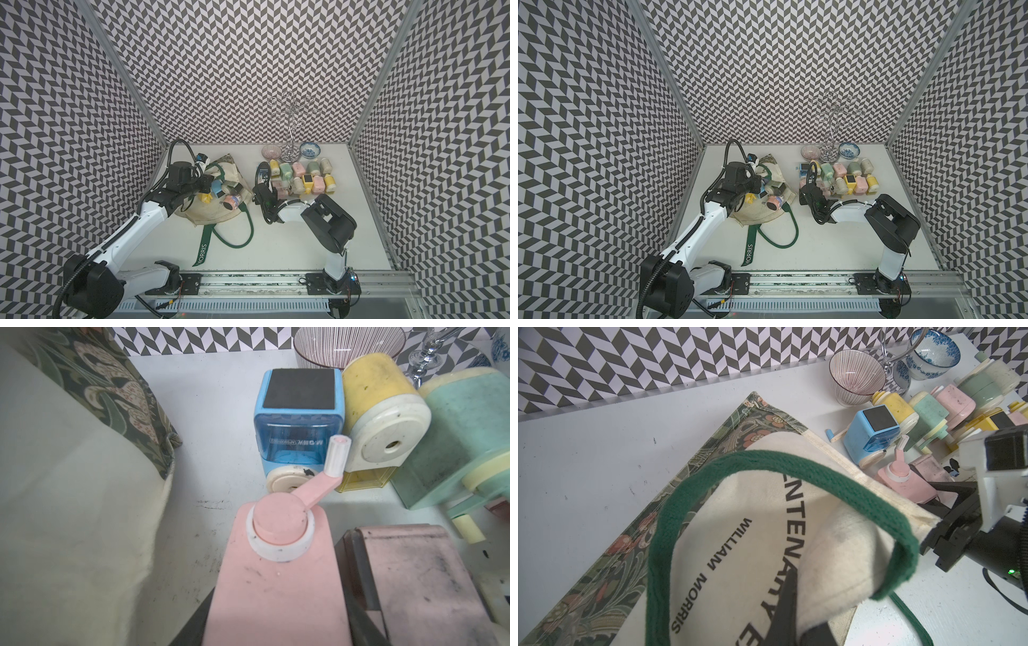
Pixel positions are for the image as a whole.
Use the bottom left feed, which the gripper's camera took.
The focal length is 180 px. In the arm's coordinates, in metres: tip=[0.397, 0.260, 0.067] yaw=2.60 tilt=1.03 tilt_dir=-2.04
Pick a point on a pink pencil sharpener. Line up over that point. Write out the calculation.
Pink pencil sharpener: pixel (276, 576)
Where the gripper would land: (268, 592)
Gap right in the picture: about 0.005 m
Gap up in the picture: about 0.003 m
Picture right, in the arm's axes = (cos(yaw), sin(yaw)) = (cos(2.60), sin(2.60)) = (-0.857, 0.516)
Picture up, in the arm's axes = (-sin(yaw), cos(yaw)) = (-0.516, -0.857)
Move = gap right * picture right + gap up * picture up = 0.005 * (-0.857, 0.516) + 0.003 * (-0.516, -0.857) = (-0.006, 0.000) m
Target = tip + move = (0.397, 0.260) + (-0.006, 0.000) = (0.391, 0.260) m
Length of the move = sqrt((-0.006)^2 + 0.000^2) = 0.006 m
Already lined up (within 0.02 m)? 0.006 < 0.02, so yes
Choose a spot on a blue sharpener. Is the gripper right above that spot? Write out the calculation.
Blue sharpener: pixel (297, 418)
Where the gripper would land: (268, 592)
Gap right in the picture: about 0.022 m
Gap up in the picture: about 0.088 m
Picture right, in the arm's axes = (cos(yaw), sin(yaw)) = (cos(2.60), sin(2.60)) = (-0.857, 0.516)
Picture up, in the arm's axes = (-sin(yaw), cos(yaw)) = (-0.516, -0.857)
Move = gap right * picture right + gap up * picture up = 0.022 * (-0.857, 0.516) + 0.088 * (-0.516, -0.857) = (-0.064, -0.064) m
Target = tip + move = (0.397, 0.260) + (-0.064, -0.064) = (0.333, 0.196) m
Length of the move = sqrt((-0.064)^2 + (-0.064)^2) = 0.091 m
Lined up (within 0.02 m)? 0.091 >= 0.02, so no
